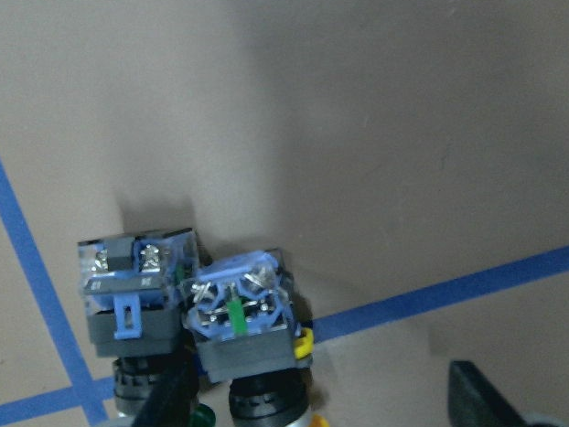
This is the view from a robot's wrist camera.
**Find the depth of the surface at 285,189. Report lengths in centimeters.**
16.5 cm

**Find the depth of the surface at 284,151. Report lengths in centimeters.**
16.3 cm

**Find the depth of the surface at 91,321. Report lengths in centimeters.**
14.0 cm

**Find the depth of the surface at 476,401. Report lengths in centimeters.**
12.2 cm

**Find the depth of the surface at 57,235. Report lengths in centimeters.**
17.4 cm

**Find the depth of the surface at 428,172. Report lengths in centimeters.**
16.0 cm

